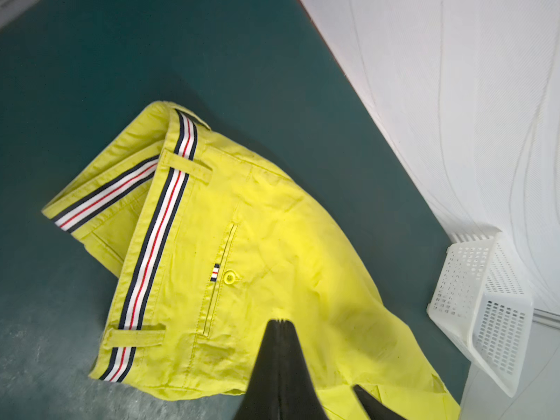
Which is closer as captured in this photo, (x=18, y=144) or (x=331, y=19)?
(x=18, y=144)

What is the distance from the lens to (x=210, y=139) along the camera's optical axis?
256mm

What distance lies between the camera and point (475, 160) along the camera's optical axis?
1.411 ft

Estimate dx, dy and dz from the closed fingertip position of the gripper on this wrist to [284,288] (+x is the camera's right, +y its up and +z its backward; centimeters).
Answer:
(0.6, -5.5, -23.5)

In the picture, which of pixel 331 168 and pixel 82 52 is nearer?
pixel 82 52

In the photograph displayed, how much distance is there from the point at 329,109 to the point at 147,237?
337 millimetres

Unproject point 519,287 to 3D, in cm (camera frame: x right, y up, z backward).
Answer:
(64.6, -19.4, -63.8)

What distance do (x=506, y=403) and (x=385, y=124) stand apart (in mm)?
805

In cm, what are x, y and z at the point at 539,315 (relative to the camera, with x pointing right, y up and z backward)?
(75.1, -28.4, -68.8)

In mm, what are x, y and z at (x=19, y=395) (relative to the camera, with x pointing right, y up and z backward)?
(-238, -159, -220)

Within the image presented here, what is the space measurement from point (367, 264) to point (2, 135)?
0.517 meters

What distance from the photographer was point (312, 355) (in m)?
0.346

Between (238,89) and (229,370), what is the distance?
0.329 m

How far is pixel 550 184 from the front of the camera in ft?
1.278

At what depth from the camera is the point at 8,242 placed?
0.697 ft

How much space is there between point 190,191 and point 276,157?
0.496ft

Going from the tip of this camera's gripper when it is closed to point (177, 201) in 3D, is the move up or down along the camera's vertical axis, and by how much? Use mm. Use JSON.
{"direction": "up", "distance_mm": 56}

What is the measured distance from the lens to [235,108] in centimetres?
31.9

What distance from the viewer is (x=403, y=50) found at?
351 millimetres

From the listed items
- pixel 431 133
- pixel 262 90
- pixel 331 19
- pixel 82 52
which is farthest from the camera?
pixel 431 133

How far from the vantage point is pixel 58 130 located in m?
0.227

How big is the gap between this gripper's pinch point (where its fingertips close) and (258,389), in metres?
0.033

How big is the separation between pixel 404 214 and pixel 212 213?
17.07 inches

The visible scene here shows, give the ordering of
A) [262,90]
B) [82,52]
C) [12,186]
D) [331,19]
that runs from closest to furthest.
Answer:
[12,186], [82,52], [262,90], [331,19]

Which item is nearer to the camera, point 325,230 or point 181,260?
point 181,260

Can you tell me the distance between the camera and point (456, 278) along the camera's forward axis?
549 mm

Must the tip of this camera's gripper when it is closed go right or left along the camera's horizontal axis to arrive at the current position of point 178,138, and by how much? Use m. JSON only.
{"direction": "left", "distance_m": 0.098}
